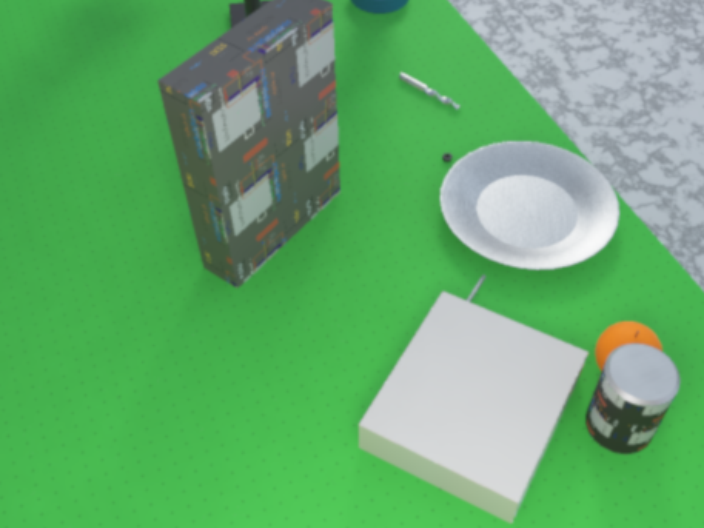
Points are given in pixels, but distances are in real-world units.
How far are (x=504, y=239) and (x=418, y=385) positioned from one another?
284 millimetres

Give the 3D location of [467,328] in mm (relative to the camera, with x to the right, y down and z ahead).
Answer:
(130, 73, 945)

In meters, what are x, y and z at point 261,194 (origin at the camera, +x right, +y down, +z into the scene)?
(-0.107, -0.082, 0.996)

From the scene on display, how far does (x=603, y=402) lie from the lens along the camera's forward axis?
2.811 ft

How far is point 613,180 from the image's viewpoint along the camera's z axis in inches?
93.47

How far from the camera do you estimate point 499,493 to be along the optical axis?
0.818m

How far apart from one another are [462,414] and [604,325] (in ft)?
0.803

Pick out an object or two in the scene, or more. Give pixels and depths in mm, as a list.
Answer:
- plate [529,205]: 1131 mm
- box [473,404]: 883 mm
- can [632,397]: 818 mm

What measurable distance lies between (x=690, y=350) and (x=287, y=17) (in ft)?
1.967

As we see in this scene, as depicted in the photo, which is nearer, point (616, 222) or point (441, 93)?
point (616, 222)

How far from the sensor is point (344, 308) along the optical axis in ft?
3.384

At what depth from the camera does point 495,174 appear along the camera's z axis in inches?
45.90

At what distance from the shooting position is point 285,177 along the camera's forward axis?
102.4 cm

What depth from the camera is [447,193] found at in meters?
1.126

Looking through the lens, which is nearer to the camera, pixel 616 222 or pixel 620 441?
pixel 620 441

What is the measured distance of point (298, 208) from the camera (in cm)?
108.4

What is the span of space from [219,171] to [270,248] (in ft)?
0.619
